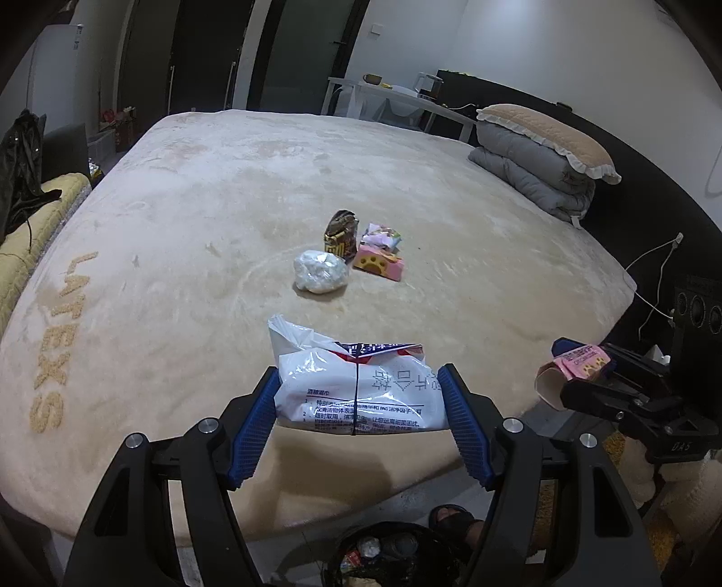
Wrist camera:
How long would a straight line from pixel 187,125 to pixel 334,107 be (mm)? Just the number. 1348
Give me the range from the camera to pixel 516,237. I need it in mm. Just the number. 604
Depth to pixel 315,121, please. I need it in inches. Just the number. 38.6
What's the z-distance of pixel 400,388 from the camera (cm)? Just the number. 10.7
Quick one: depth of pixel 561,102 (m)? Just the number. 1.028
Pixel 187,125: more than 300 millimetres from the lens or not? Yep.
